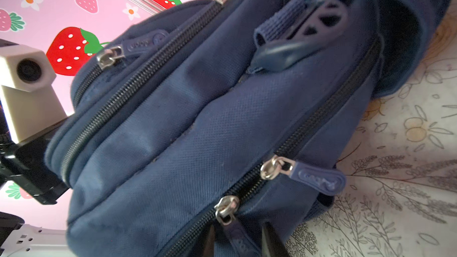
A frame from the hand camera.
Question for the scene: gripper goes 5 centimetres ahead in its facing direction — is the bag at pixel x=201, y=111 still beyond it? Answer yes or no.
No.

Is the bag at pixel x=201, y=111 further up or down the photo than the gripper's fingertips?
Up.

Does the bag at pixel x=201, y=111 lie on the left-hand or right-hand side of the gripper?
Left.

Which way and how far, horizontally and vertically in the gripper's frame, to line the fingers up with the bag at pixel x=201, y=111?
1.8 centimetres to the left, 5.8 centimetres up.

